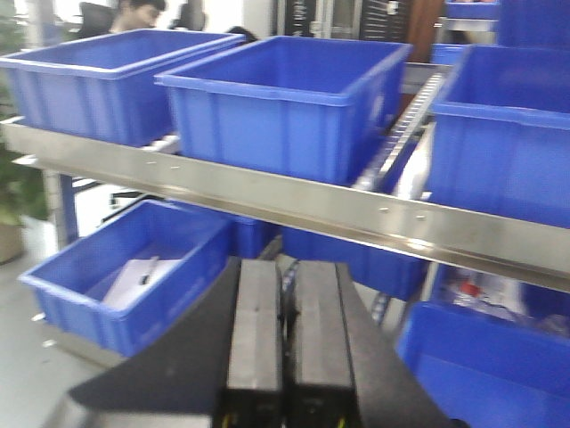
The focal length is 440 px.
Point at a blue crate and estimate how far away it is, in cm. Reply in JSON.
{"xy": [69, 284], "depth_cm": 131.8}
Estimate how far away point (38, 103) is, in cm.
99.9
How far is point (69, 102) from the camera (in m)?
0.946
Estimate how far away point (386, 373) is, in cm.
7.8
